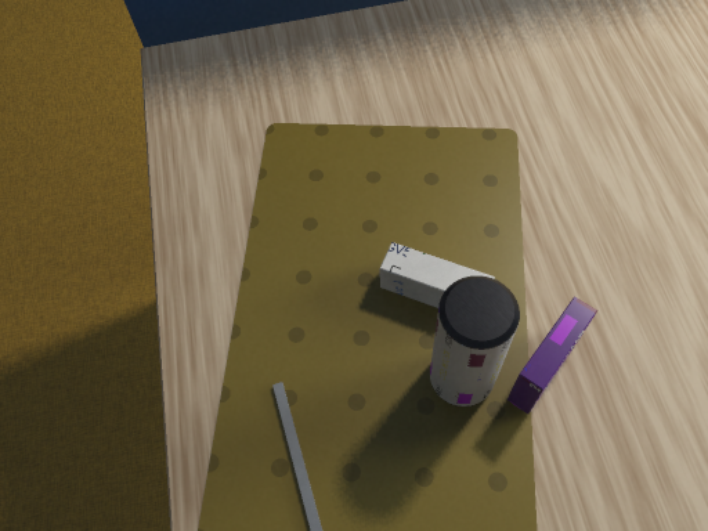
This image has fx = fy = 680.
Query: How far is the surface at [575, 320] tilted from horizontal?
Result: 0°
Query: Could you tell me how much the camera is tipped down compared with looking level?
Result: 61°
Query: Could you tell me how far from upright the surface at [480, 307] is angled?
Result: 90°
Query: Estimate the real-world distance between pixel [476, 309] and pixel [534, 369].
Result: 88mm
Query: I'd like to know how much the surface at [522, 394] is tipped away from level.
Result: 90°
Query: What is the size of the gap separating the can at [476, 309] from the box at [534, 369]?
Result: 14mm
